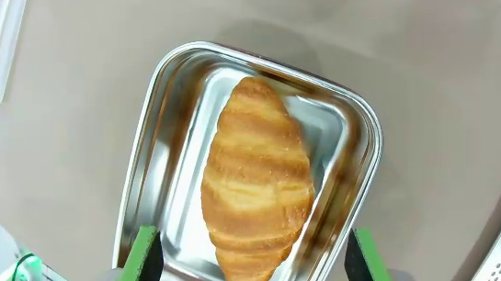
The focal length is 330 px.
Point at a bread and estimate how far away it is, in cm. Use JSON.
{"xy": [256, 183], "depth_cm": 18.3}
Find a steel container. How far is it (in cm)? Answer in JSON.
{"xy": [149, 177], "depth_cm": 20.4}
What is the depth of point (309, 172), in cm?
19.7
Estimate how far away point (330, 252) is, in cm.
17.0
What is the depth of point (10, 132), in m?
0.27
